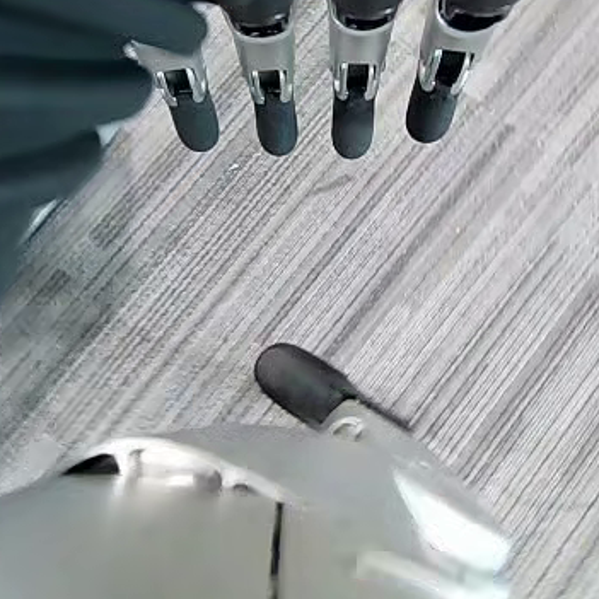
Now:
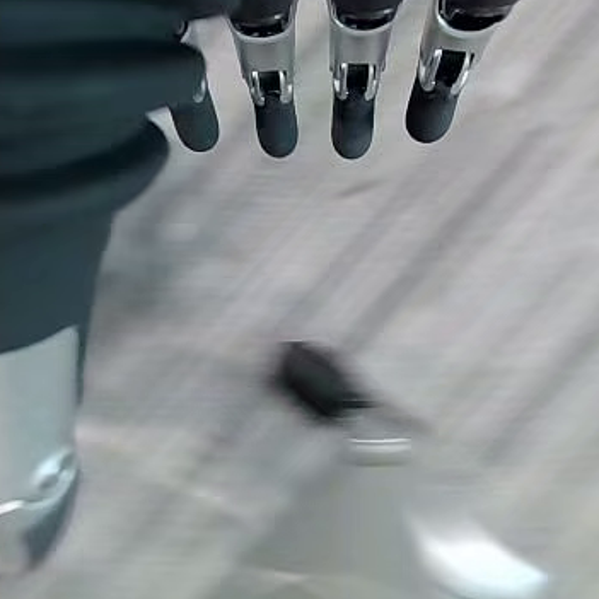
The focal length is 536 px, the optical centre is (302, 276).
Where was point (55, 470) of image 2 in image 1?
on the gripper
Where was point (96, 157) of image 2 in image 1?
on the gripper
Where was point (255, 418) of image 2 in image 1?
[227, 429]
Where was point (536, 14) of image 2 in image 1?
out of view
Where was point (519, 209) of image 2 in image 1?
[496, 202]
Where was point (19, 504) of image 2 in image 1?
on the gripper
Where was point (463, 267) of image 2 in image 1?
[441, 262]
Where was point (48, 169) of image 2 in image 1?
on the gripper
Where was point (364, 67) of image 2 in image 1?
on the gripper
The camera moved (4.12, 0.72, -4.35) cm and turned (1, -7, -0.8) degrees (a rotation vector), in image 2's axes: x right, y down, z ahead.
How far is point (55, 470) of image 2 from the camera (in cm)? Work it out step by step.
In image 1: it moves with the camera, so can't triangulate
Depth: about 7.4 cm
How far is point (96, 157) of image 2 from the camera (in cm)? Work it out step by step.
In image 1: it moves with the camera, so can't triangulate
Depth: about 5.3 cm
